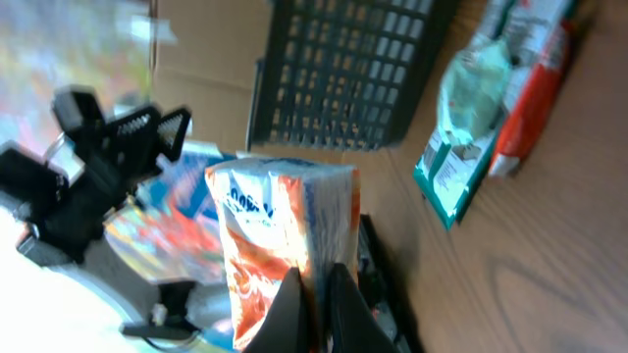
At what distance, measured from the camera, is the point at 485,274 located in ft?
1.069

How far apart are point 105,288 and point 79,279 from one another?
0.042m

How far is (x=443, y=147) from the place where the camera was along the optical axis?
41.7cm

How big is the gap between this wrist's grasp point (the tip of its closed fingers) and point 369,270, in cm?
48.1

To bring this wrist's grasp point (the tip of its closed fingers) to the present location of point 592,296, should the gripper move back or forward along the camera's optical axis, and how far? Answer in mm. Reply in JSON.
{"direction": "forward", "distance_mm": 128}

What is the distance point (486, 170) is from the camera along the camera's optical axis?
345 millimetres

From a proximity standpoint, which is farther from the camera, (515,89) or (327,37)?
(327,37)

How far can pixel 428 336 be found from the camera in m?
0.400

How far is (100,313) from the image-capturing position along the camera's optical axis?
0.492m

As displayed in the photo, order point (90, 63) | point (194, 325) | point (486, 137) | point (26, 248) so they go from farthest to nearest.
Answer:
point (90, 63)
point (194, 325)
point (26, 248)
point (486, 137)

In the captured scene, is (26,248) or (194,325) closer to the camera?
(26,248)

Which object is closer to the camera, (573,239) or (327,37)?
(573,239)

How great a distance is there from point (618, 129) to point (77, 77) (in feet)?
3.962

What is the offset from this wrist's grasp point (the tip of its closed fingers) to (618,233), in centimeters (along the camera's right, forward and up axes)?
(20.8, 11.8, -0.5)

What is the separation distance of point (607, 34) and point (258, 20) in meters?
0.771

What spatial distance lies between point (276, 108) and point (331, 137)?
112 millimetres

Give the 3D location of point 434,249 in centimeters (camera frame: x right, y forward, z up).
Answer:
(16.4, 42.3, -9.9)

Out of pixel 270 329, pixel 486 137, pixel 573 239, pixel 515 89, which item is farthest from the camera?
pixel 486 137

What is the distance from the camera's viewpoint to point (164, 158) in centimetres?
43.7

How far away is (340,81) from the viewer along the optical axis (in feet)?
1.663

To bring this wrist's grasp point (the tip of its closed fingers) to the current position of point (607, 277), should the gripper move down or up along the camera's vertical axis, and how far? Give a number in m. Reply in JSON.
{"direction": "down", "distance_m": 0.035}

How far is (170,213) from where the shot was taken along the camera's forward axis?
1.110 metres

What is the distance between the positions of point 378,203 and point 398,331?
26.9 cm

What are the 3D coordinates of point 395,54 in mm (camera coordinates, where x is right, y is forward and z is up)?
(133, 496, 189)

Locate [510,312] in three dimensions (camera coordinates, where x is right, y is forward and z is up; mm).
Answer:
(181, 285, -124)

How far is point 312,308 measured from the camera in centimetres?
7.1

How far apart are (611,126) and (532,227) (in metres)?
0.099
